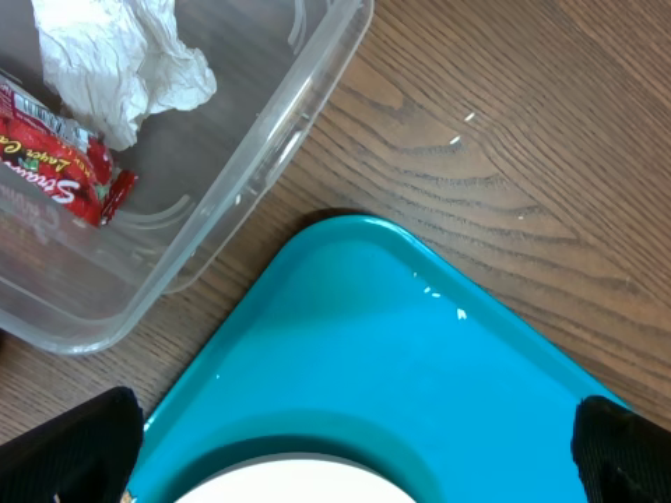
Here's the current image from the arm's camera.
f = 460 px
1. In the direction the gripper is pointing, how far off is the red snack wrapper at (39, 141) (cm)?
12.1 cm.
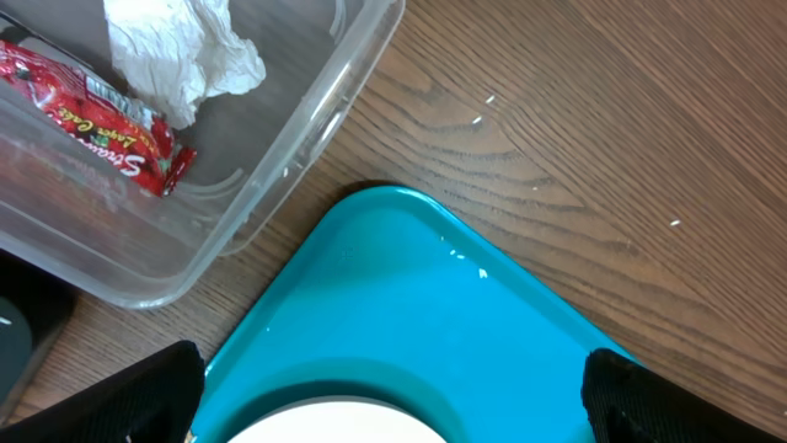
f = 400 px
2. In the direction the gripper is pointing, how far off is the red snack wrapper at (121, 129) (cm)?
12.2 cm.
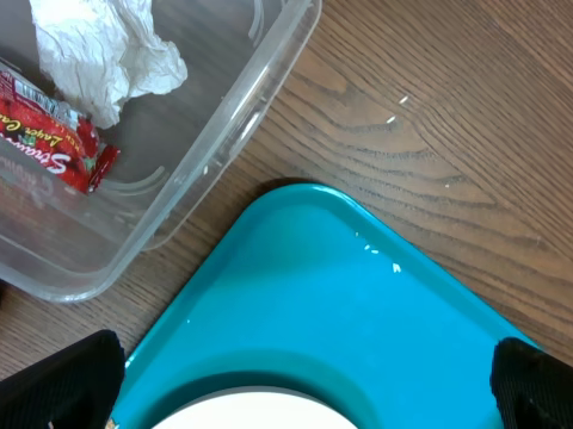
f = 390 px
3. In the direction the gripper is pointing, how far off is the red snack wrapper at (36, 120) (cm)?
12.1 cm.
